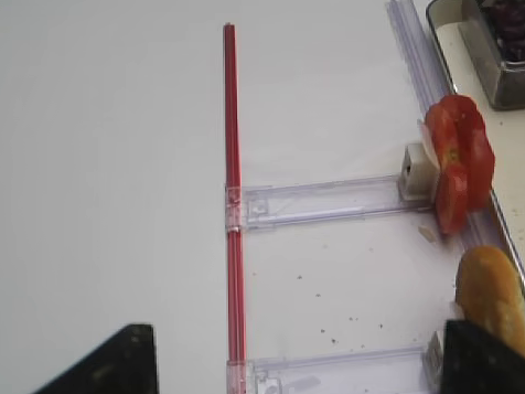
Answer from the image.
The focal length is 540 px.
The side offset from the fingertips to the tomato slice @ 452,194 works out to 10.0cm right.
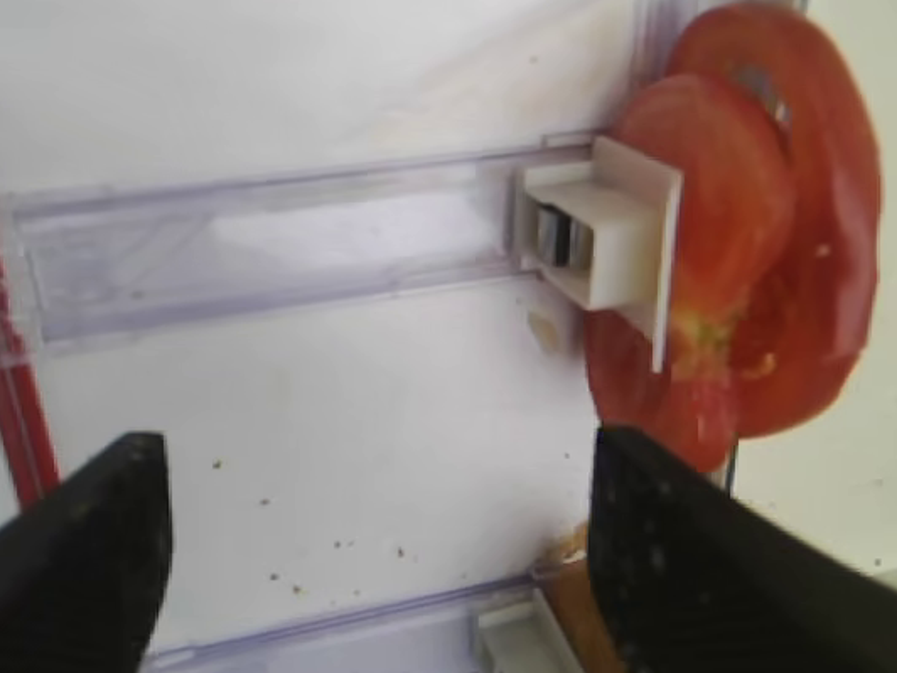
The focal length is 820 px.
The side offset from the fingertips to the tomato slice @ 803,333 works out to 8.4cm right.
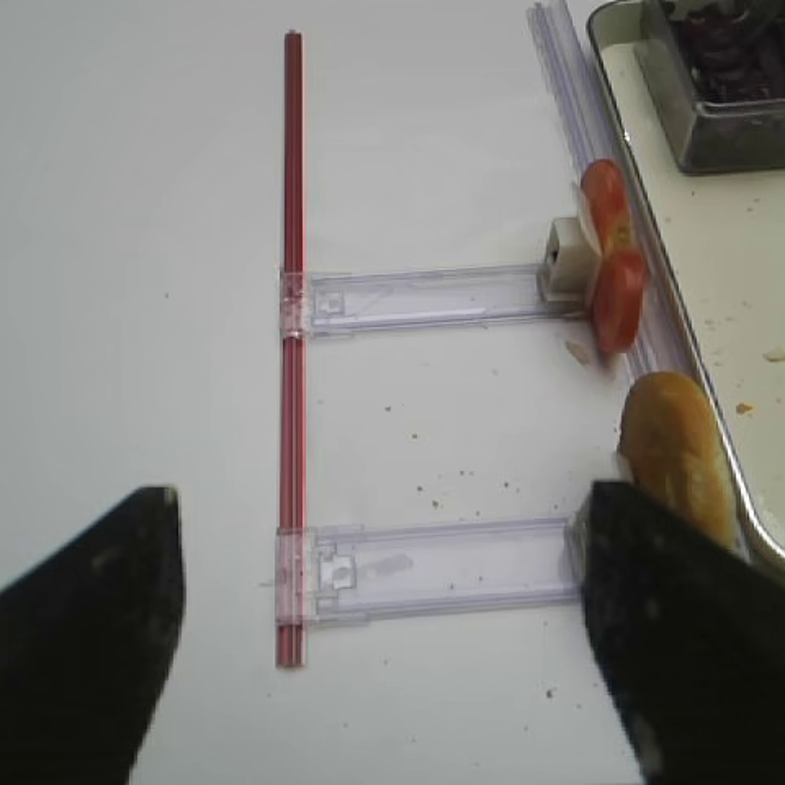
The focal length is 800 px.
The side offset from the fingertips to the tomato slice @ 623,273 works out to 10.6cm right.
